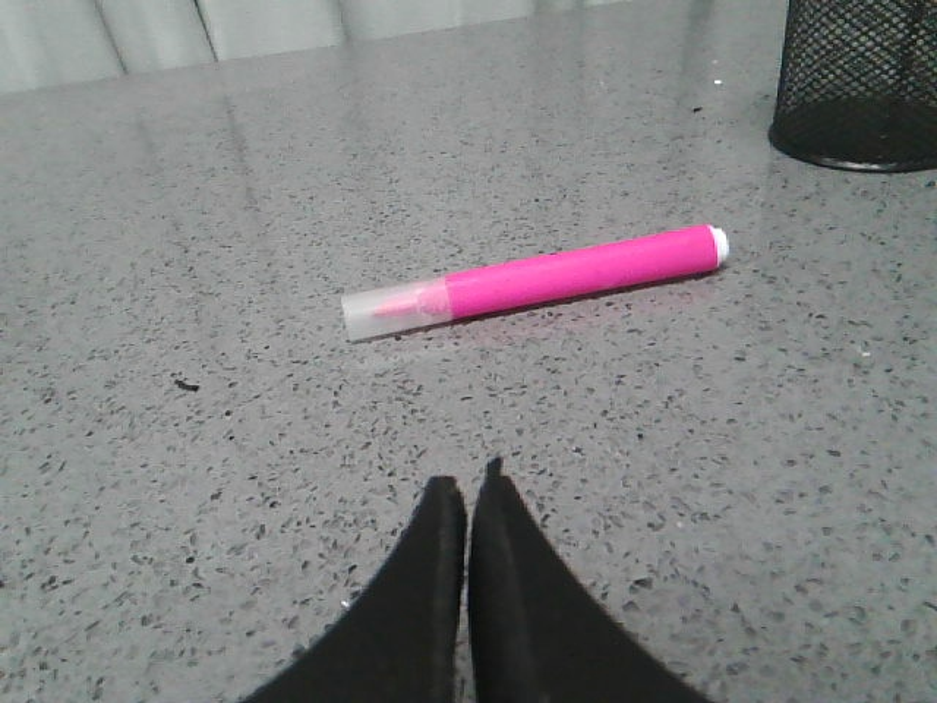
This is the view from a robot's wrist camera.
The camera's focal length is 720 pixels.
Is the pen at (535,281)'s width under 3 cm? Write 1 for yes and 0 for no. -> 1
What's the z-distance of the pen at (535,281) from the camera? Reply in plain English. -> From where the picture was taken, the pen at (535,281) is about 23.3 cm away.
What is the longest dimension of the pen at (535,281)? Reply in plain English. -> At full length, the pen at (535,281) measures close to 12.9 cm.
